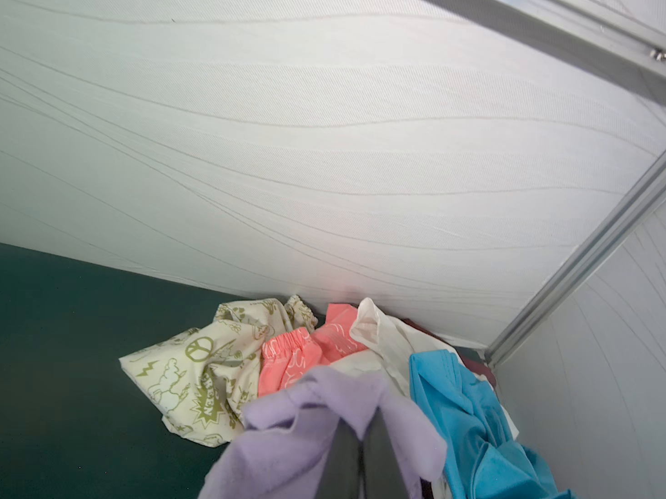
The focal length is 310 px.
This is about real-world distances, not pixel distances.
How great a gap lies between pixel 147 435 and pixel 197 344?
0.176 meters

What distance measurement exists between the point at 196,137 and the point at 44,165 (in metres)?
0.260

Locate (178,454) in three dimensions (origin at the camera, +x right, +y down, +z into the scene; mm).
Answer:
(-212, 268, 441)

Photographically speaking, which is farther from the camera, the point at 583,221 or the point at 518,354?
the point at 518,354

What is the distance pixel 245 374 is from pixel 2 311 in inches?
16.29

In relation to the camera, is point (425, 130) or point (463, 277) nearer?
point (425, 130)

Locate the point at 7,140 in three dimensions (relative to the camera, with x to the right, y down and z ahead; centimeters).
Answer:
(-48.1, -15.1, 49.1)

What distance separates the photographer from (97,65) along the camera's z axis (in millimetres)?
415

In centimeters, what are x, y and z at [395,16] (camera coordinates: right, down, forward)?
(7.4, -25.5, 35.4)

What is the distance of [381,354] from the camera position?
469 millimetres

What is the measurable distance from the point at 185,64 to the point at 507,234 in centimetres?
54.7

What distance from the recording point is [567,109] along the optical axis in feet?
1.298

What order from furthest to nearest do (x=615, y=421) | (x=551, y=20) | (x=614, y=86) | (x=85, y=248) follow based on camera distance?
1. (x=85, y=248)
2. (x=615, y=421)
3. (x=614, y=86)
4. (x=551, y=20)

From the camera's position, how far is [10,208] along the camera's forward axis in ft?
1.866

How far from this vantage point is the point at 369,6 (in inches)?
13.82

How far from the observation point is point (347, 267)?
596 millimetres

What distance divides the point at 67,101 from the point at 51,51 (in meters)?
0.056

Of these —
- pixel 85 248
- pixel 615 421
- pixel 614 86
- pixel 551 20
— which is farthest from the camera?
pixel 85 248

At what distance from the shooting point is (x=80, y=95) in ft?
1.446

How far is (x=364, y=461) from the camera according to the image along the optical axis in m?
0.067

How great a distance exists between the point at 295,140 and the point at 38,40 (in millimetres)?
326

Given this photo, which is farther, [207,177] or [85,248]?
[85,248]

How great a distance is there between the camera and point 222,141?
462mm
